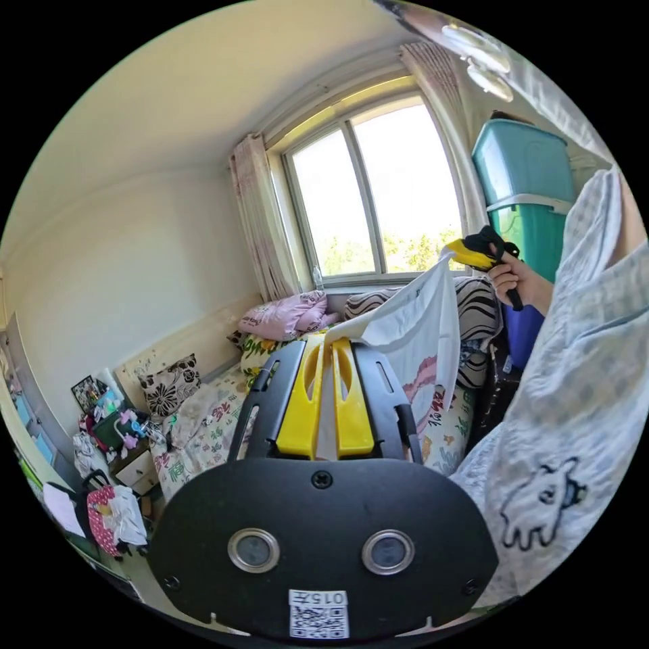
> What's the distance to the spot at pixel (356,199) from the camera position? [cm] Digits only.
135.1
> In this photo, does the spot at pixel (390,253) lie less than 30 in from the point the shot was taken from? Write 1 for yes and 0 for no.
0
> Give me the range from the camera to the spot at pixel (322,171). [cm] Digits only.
137.6
